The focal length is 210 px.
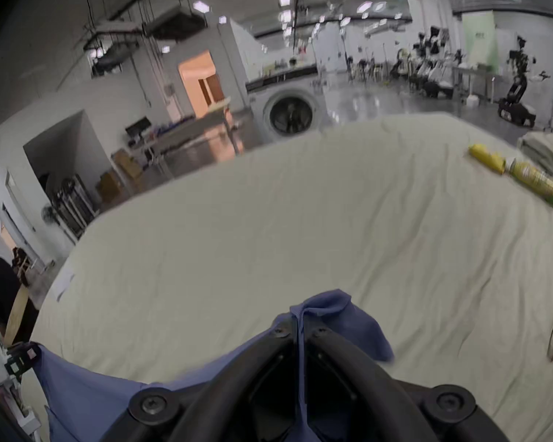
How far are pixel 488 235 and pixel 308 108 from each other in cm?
165.0

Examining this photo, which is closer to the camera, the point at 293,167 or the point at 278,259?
the point at 278,259

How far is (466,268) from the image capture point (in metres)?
0.20

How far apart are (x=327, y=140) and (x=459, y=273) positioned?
56.1 centimetres

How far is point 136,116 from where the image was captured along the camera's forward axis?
4.77 metres

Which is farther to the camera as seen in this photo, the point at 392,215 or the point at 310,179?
the point at 310,179

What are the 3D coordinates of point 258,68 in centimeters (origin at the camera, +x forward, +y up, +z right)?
(567.7, 499.0, -75.7)

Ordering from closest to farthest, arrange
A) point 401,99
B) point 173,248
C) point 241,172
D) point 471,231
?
point 471,231, point 173,248, point 241,172, point 401,99

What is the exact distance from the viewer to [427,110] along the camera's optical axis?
2385 millimetres

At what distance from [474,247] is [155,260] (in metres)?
0.62

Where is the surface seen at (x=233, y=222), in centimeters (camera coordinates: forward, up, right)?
(44.4, -0.4, -9.2)

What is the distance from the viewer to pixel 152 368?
238 millimetres

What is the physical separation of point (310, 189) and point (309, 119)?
1.42 metres

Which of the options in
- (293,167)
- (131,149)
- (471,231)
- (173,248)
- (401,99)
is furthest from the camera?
(131,149)

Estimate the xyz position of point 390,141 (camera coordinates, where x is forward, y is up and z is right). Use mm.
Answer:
(514, 236, 322)

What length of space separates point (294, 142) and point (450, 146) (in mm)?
509

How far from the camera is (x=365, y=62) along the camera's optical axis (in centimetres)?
530.8

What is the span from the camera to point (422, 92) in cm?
306.6

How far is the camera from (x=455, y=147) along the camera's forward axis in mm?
406

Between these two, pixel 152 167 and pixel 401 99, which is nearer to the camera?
pixel 401 99

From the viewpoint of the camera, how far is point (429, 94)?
2.86m

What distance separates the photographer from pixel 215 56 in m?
4.80

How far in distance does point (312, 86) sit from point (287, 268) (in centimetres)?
158.8
